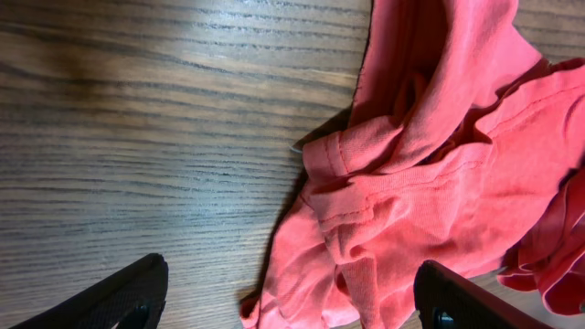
how to center the jaws on the red cloth at pixel (431, 186)? left or right, up or down, how much
Measure in millimeters.
Answer:
right by 67 mm and up by 0 mm
Ignoring left-right and up-down, how far ahead of the fingers along the gripper's pointing direction is the red cloth at pixel (431, 186) (millimeters)?
Answer:
53 mm
